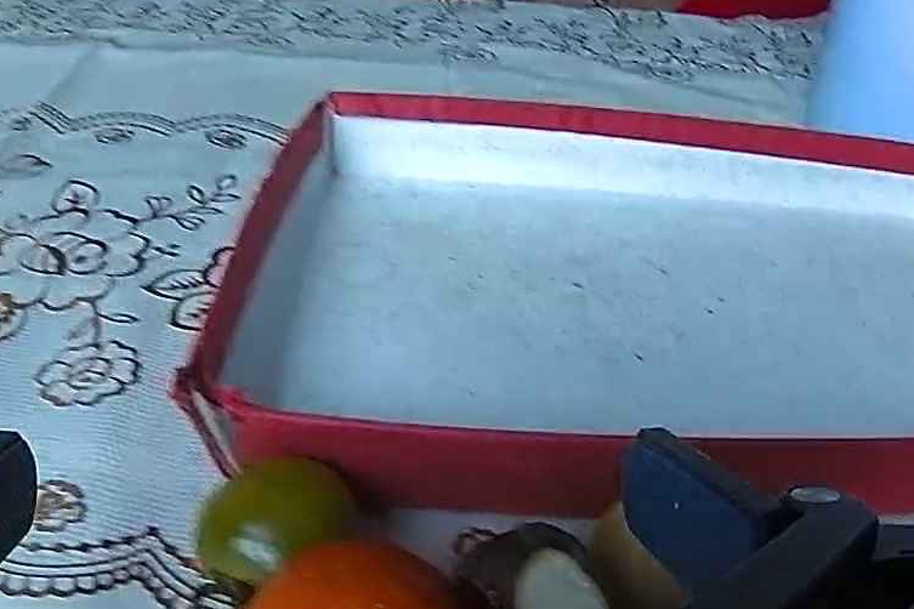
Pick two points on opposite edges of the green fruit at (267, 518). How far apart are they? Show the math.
Physical size: about 3.5 cm
Endpoints: (197, 558), (341, 477)
Apparent size = sqrt((341 - 197)^2 + (558 - 477)^2) = 165 px
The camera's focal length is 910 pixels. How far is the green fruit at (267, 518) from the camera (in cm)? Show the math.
Distance = focal length * physical size / apparent size = 910 * 3.5 / 165 = 19.3 cm
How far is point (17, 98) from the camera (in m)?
0.456
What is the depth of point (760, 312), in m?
0.290
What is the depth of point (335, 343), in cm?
27.4
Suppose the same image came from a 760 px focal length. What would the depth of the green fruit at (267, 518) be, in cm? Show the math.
Distance = focal length * physical size / apparent size = 760 * 3.5 / 165 = 16.1 cm
